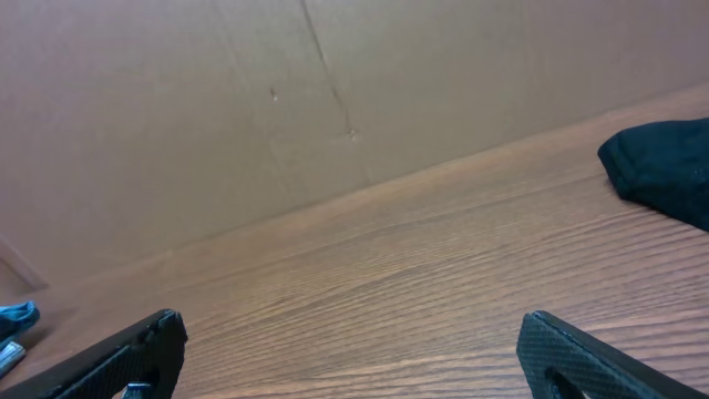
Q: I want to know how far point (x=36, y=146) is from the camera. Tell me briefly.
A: Point (x=36, y=146) sits about 69.9 cm away.
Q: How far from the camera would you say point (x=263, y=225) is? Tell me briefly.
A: I'd estimate 68.6 cm.
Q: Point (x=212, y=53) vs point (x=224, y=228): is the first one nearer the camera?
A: Yes.
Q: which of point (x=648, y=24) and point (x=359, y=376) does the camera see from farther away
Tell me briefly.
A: Point (x=648, y=24).
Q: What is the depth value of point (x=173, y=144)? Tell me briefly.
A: Point (x=173, y=144) sits about 66.7 cm away.
